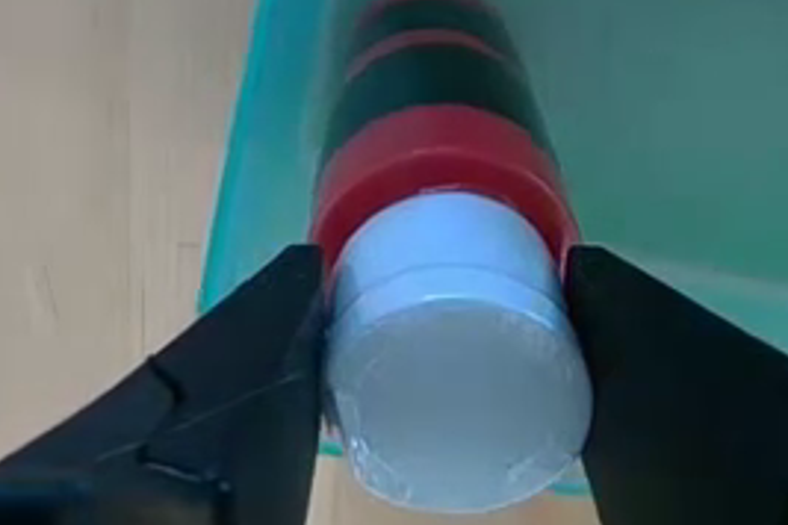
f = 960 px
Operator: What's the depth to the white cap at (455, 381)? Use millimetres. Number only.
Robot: 91
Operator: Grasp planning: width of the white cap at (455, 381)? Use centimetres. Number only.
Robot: 2.4
